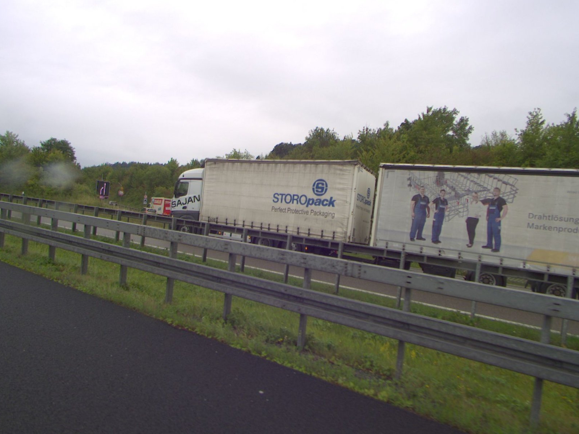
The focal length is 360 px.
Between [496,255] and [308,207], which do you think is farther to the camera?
[308,207]

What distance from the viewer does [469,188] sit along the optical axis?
1208cm

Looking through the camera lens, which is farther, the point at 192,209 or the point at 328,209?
the point at 192,209

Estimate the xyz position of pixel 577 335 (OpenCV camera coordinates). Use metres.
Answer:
(5.10, 2.02, 6.49)

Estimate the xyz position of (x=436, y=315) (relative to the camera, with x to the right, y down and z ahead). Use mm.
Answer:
(2763, 1783, 6778)

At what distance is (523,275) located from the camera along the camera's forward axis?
6.52m

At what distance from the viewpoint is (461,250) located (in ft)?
39.3

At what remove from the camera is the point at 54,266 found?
25.6ft

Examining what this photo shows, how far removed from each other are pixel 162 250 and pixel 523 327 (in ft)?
31.8

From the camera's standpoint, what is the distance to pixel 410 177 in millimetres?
12954

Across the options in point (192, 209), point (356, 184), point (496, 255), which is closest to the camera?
point (496, 255)

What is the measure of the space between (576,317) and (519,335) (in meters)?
3.25

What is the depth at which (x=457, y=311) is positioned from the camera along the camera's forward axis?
7.33 metres

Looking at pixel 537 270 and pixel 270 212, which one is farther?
pixel 270 212

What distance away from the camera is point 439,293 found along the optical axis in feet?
12.9

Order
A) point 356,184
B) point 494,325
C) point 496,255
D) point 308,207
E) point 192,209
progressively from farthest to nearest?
point 192,209 > point 308,207 > point 356,184 > point 496,255 > point 494,325

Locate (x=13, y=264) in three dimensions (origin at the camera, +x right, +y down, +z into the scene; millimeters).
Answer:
(-5844, 972, 7313)

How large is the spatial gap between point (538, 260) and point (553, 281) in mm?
5537

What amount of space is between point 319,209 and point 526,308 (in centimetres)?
1110

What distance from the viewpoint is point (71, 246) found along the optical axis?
7013 millimetres

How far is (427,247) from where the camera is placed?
12.5 metres

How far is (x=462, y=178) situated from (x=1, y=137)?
8974cm

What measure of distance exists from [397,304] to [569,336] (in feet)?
9.31
